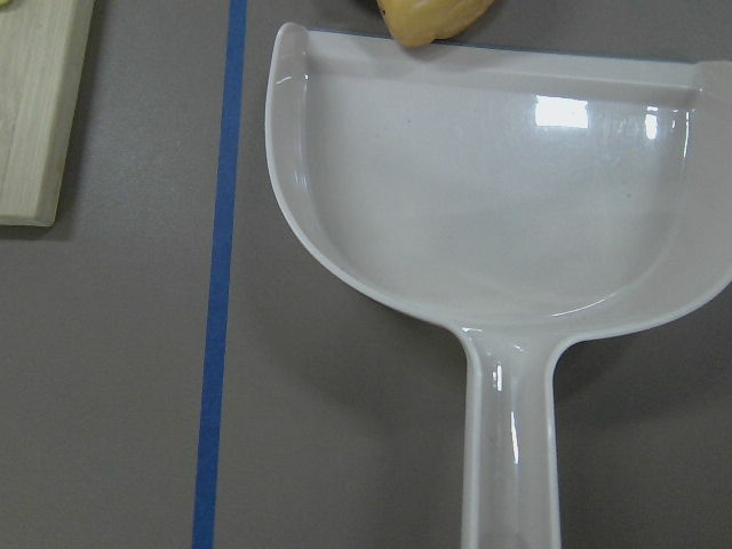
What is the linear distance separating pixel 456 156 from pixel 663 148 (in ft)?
0.355

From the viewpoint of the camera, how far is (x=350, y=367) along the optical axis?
0.857ft

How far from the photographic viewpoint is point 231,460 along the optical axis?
0.254 m

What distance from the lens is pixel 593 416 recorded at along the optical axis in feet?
0.834

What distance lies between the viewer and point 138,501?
0.252 m

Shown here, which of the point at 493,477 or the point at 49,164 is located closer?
the point at 493,477

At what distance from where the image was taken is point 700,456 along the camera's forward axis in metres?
0.250

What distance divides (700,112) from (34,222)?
34.9 cm

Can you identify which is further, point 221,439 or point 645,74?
point 645,74

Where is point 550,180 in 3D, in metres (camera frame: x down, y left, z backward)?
(-0.051, -0.095, -0.276)

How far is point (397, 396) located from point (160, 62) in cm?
22.2

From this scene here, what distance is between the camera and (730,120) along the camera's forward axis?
0.273m

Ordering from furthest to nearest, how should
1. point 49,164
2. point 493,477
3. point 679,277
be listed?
point 49,164 > point 679,277 > point 493,477

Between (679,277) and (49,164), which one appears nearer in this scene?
(679,277)

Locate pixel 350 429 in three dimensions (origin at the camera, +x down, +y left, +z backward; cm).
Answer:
(7.3, 0.8, -25.6)

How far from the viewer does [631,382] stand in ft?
0.842

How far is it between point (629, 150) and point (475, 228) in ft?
0.302

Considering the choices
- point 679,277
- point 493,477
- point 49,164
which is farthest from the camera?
point 49,164

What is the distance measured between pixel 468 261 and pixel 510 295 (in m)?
0.027

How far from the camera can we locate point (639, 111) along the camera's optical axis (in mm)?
281

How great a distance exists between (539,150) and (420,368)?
13.0 cm

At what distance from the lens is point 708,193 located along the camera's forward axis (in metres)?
0.263

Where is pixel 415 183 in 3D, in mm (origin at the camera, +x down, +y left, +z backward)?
(-49, -26, -277)
